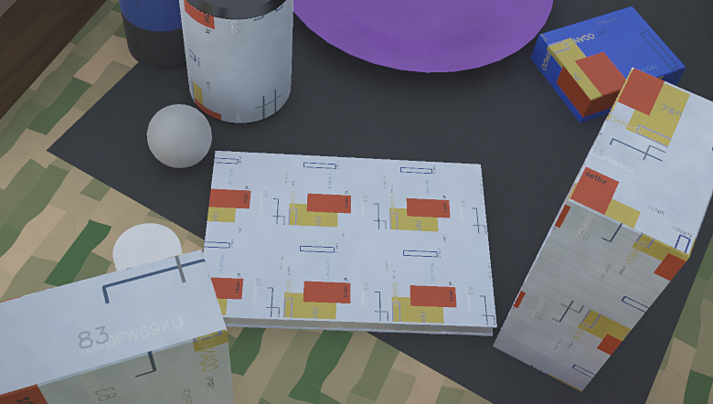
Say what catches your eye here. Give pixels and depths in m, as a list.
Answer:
- book (349, 244): 0.551 m
- can (238, 49): 0.549 m
- box (620, 228): 0.394 m
- ball (179, 135): 0.557 m

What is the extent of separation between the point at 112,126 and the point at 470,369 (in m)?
0.299

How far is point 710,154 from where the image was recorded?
42.0cm

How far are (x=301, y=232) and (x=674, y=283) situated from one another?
252mm

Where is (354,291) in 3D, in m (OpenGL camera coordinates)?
(-0.001, -0.056, -0.532)

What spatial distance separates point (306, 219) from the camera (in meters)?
0.559

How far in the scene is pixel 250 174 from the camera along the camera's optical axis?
0.576 m

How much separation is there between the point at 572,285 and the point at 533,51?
0.278 m

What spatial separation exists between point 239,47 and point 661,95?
0.259 m

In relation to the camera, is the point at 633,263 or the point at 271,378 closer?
the point at 633,263

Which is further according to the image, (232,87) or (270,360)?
(232,87)

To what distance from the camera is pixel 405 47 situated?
2.163 ft

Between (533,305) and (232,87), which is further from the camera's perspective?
(232,87)

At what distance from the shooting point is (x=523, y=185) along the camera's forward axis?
606 millimetres

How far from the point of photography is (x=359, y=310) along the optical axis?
0.525m

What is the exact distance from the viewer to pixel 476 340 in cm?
53.4

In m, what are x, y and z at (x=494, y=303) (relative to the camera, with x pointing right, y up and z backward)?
(0.086, -0.064, -0.535)

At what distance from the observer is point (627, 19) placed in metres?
0.671
